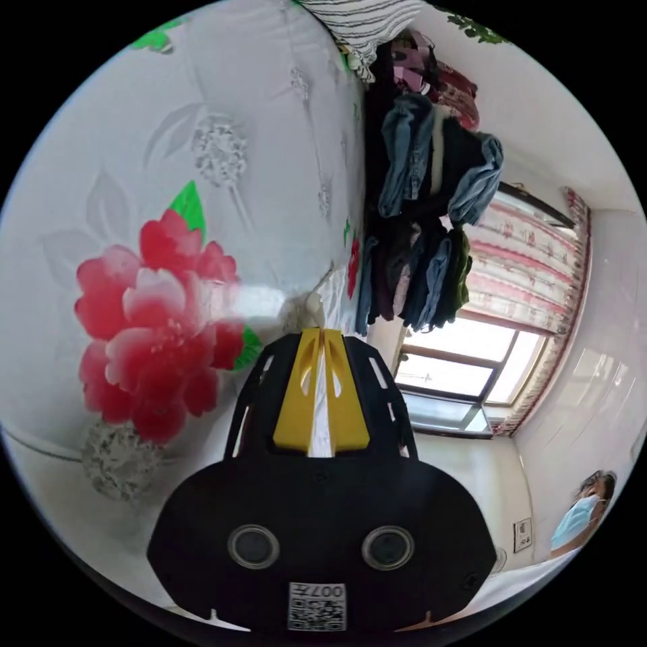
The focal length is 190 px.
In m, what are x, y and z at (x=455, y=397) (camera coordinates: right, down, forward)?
(1.819, 0.962, 2.184)

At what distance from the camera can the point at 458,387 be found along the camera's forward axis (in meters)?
2.192

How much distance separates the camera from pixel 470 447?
5.736 ft

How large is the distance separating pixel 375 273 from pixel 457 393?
8.559ft

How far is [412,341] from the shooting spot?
7.234 feet

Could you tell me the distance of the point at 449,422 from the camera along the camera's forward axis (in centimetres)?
207.0

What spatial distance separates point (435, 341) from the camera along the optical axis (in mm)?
2105

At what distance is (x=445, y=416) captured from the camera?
2120 mm

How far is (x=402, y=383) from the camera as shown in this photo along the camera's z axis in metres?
2.430

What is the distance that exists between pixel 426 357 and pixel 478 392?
106.4cm

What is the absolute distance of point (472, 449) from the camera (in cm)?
171.0

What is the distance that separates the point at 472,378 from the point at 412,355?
97.1cm

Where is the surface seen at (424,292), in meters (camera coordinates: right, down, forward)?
(0.315, -0.114, 0.545)

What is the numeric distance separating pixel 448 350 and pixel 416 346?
0.434 m

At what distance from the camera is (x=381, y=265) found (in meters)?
0.541

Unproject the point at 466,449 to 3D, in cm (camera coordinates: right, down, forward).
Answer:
(181.2, 155.1, 173.1)

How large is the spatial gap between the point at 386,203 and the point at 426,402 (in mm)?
2598

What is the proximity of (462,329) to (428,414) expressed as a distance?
1203mm
